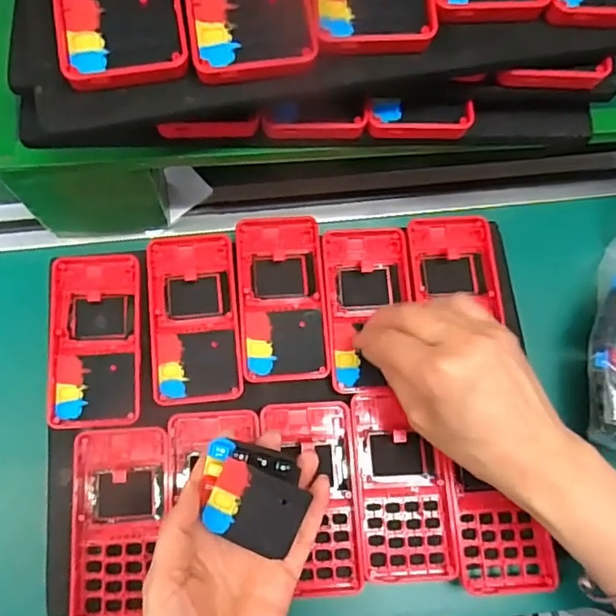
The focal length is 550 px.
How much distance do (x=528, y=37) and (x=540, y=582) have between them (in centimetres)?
33.0

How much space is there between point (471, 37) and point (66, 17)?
210mm

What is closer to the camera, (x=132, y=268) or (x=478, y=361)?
(x=478, y=361)

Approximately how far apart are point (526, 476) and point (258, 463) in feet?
0.493

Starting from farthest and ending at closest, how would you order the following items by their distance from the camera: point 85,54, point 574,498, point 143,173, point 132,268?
point 132,268 > point 143,173 > point 574,498 > point 85,54

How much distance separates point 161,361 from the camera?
38.3cm

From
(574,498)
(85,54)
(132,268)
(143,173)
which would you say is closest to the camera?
(85,54)

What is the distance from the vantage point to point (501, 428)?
30.6 cm

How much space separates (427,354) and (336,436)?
105mm

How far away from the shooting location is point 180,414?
37.1 centimetres

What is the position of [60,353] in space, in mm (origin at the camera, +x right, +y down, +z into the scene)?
(-176, 32, 382)

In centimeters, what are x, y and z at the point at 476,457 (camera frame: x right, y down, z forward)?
(9.4, 8.4, 31.2)

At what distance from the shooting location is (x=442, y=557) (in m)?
0.366

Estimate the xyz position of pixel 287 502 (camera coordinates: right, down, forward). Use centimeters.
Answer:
(-1.2, 11.3, 31.6)

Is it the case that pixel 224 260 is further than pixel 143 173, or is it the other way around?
pixel 224 260

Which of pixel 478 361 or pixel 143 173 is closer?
pixel 478 361

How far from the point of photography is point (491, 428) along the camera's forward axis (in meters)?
0.305

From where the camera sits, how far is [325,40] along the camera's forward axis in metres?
0.280

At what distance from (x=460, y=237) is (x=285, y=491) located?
0.781 feet

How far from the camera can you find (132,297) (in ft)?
1.300

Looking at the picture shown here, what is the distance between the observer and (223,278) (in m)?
0.410

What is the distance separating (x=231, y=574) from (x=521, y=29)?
0.345 m

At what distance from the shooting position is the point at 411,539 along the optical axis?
368mm
